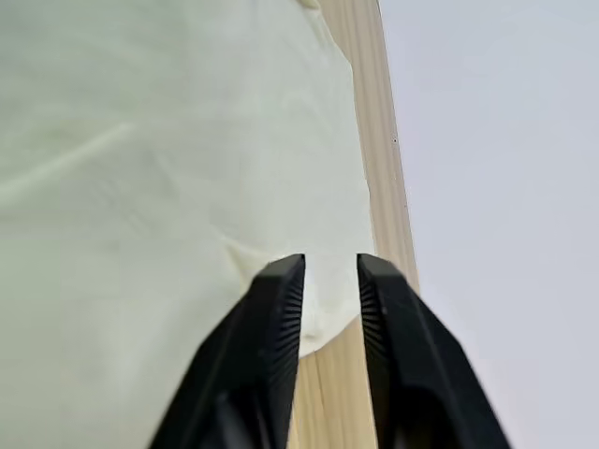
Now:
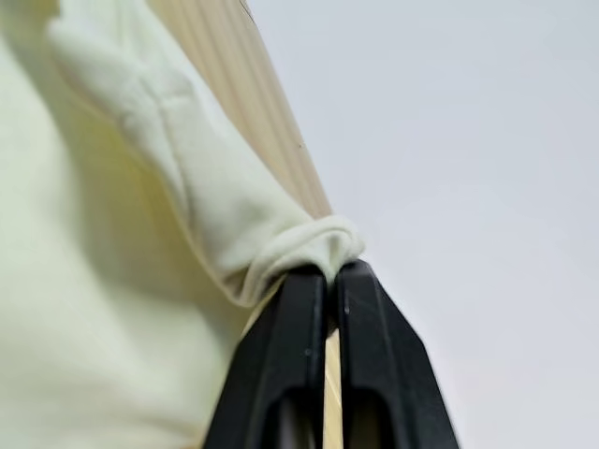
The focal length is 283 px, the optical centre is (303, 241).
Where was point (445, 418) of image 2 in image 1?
on the gripper
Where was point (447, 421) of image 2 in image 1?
on the gripper
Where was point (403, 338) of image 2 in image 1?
on the gripper
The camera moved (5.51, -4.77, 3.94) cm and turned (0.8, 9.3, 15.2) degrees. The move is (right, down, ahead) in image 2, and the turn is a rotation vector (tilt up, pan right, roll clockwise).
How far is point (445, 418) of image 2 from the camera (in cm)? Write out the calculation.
In image 1: it moves with the camera, so can't triangulate
Depth ~ 5.4 cm
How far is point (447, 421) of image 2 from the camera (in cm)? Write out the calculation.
In image 1: it moves with the camera, so can't triangulate
Depth ~ 5.3 cm
